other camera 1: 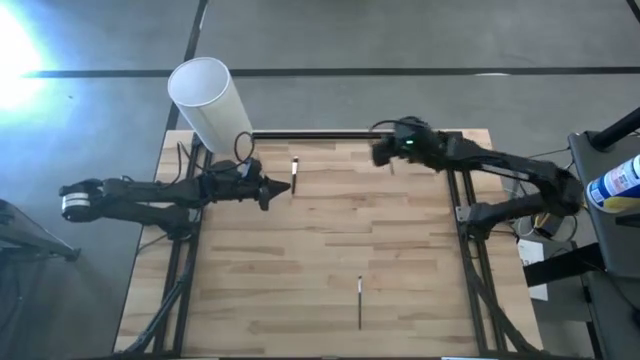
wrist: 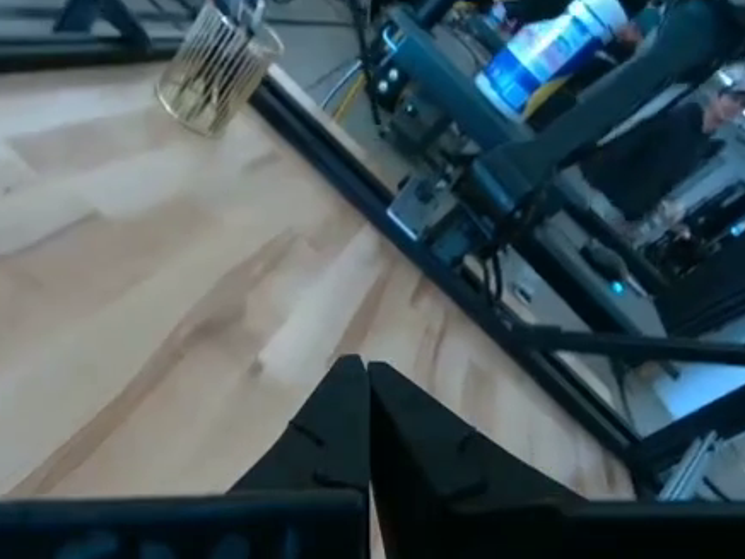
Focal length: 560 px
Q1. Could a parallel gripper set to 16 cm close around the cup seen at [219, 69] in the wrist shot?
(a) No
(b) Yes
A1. b

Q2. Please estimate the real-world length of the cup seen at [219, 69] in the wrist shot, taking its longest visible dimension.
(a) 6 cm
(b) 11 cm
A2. b

